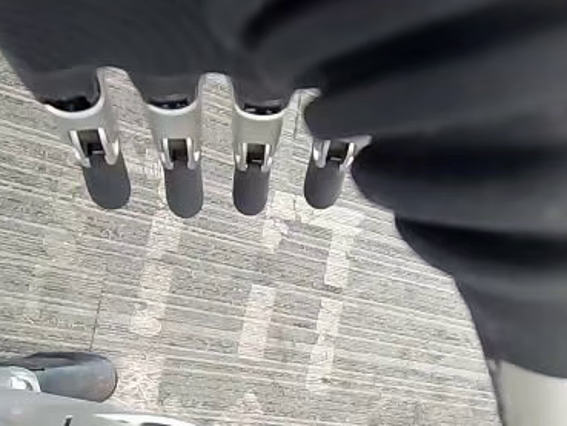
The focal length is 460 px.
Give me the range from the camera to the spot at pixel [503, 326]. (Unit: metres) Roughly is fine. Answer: I'd estimate 0.07 metres.
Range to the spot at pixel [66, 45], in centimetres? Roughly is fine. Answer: The camera is 8 centimetres from the spot at pixel [66, 45].
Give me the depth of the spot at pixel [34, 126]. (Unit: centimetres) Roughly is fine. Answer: Maybe 56 centimetres.
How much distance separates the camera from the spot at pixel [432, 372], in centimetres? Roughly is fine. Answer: Around 75 centimetres.
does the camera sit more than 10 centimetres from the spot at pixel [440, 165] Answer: No.
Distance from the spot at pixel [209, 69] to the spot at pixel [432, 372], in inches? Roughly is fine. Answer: Looks like 30 inches.
